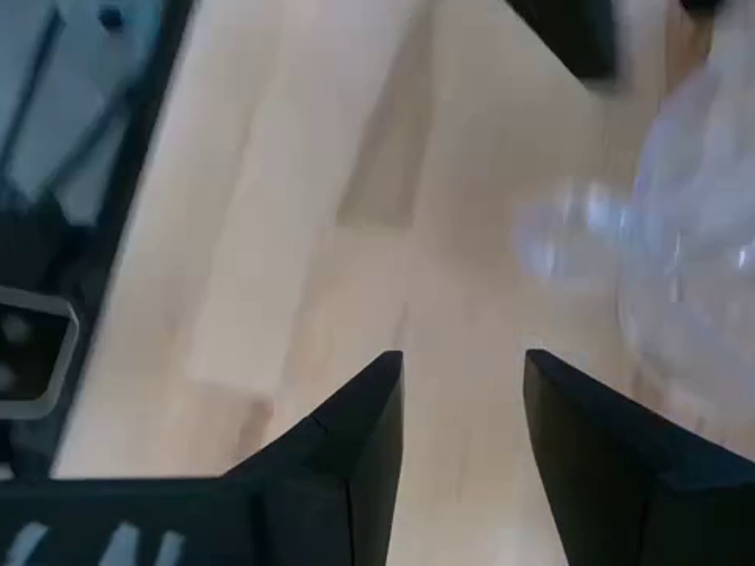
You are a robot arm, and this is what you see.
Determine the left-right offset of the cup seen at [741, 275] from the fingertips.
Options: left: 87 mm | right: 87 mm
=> right: 87 mm
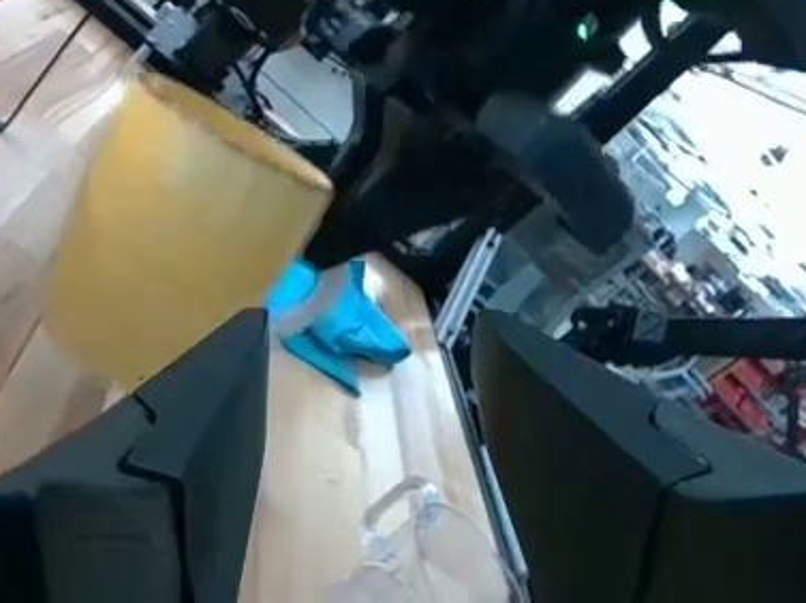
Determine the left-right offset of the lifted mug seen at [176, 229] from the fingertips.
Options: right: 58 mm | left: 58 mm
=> left: 58 mm
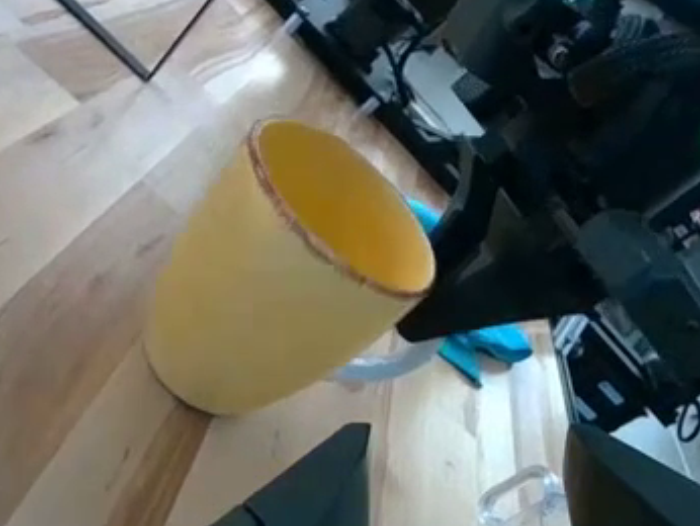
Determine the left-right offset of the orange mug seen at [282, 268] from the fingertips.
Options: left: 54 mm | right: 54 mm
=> left: 54 mm
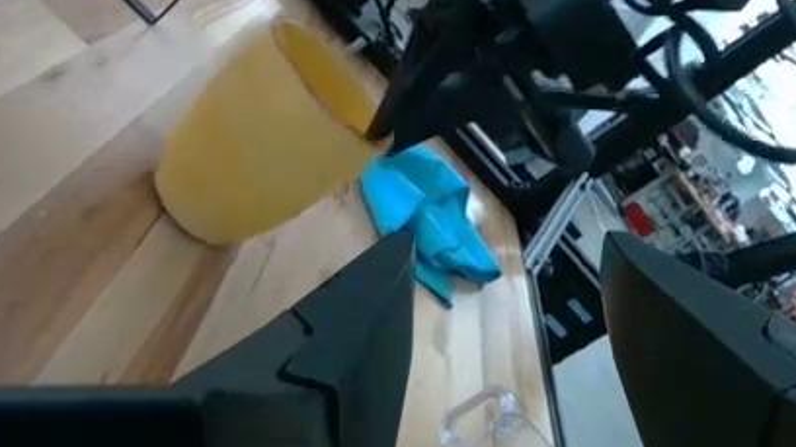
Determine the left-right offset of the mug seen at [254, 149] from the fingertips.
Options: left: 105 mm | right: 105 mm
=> left: 105 mm
